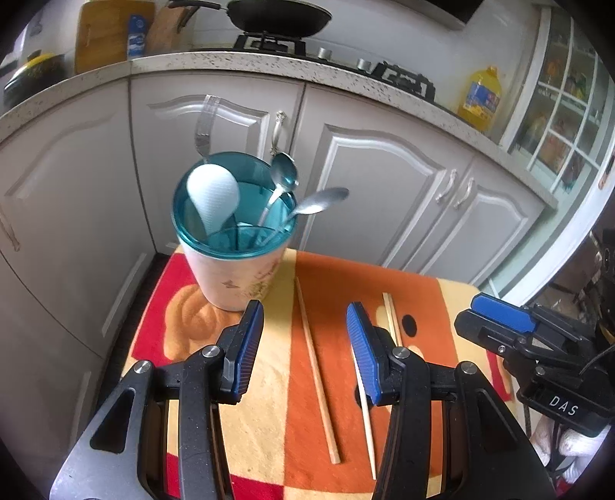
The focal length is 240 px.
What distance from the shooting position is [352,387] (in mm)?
231

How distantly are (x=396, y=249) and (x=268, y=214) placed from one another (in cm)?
56.1

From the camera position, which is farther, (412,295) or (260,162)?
(412,295)

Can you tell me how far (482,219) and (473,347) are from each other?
478mm

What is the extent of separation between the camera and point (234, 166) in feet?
0.790

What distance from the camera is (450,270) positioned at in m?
0.765

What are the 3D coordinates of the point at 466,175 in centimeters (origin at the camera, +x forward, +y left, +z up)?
(49.4, -42.7, 19.9)

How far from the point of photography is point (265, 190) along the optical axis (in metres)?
0.256

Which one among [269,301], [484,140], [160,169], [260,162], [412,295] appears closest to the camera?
[260,162]

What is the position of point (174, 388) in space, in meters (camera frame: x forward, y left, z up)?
(0.063, 0.045, -0.047)

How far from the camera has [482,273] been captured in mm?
763

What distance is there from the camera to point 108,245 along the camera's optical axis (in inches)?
19.48

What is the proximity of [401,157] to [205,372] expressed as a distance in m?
0.562

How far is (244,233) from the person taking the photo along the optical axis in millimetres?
229

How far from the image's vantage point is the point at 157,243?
2.531 ft

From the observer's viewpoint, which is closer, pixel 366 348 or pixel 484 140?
pixel 366 348

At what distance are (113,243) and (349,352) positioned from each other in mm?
675

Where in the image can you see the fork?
(204, 131)
